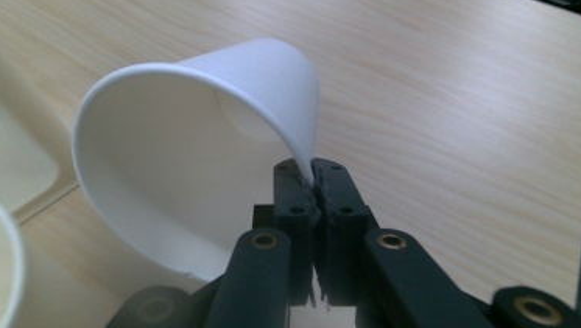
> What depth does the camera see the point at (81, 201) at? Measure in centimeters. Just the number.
19.2
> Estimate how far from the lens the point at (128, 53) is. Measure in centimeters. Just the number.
25.9
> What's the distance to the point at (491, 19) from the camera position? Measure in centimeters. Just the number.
31.9
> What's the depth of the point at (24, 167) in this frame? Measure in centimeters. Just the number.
19.5
